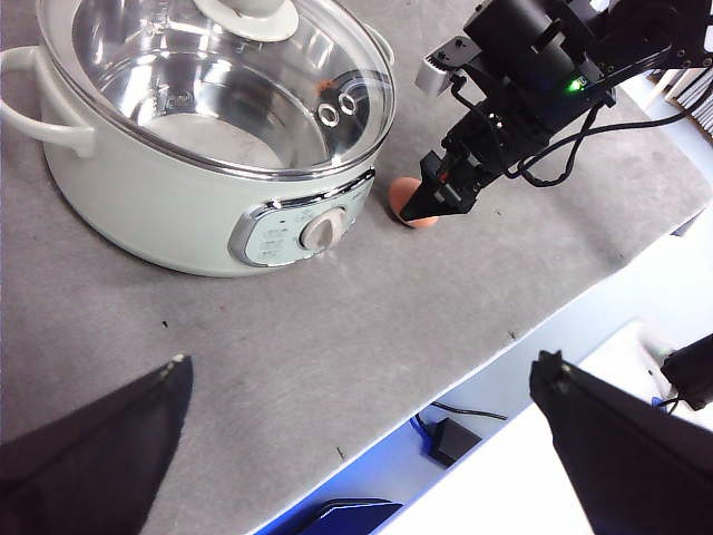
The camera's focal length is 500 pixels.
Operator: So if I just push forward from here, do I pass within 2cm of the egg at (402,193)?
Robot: No
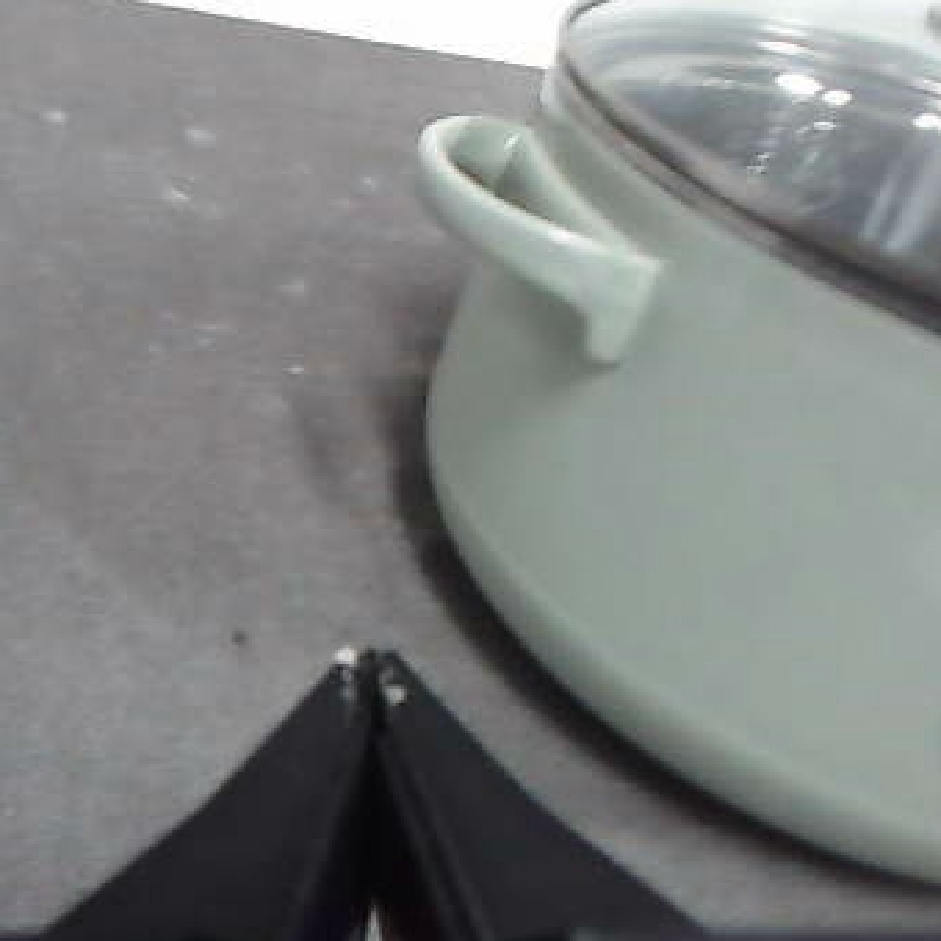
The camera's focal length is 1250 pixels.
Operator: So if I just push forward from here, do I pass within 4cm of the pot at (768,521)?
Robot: No
